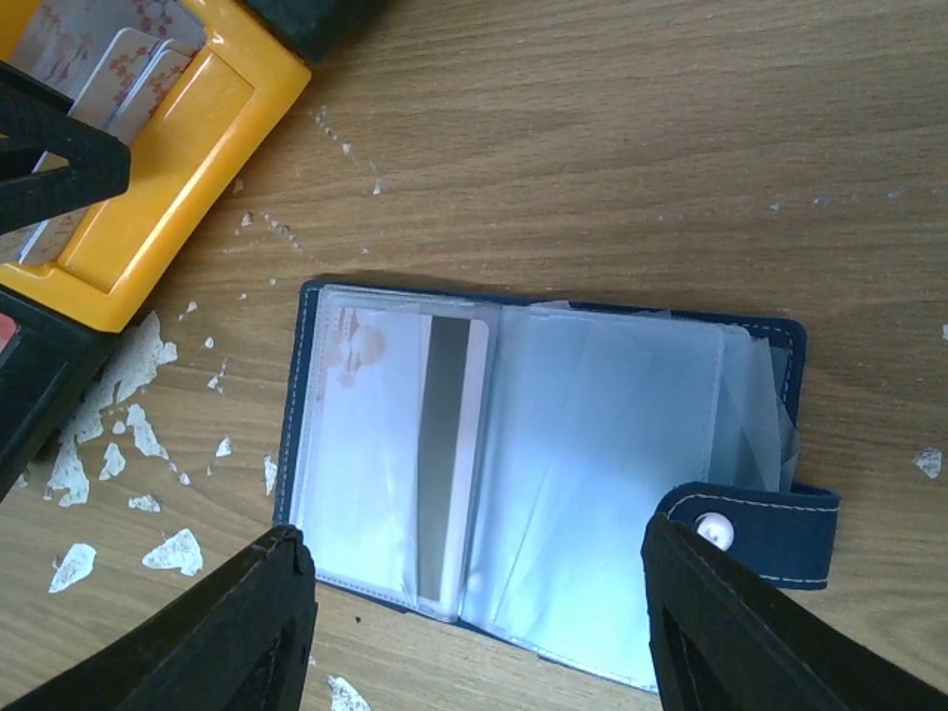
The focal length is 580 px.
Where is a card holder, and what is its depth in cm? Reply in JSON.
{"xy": [533, 474], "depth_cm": 16.3}
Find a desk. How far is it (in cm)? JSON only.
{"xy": [667, 148], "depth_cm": 16.3}
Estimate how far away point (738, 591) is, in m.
0.068
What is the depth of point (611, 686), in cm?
16.3
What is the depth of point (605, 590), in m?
0.153
